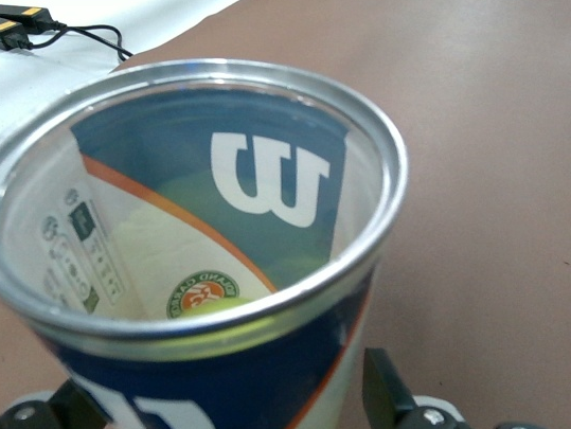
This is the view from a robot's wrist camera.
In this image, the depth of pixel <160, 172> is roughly 16.6 centimeters.
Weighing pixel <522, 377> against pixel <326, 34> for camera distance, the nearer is pixel <522, 377>.
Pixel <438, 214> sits 36.1 centimeters from the camera.
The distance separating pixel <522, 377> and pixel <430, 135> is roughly 26.8 centimeters.
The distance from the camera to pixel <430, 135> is 44.9 centimeters.
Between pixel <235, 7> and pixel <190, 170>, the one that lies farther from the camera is pixel <235, 7>.
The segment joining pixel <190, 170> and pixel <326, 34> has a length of 56.3 centimeters.
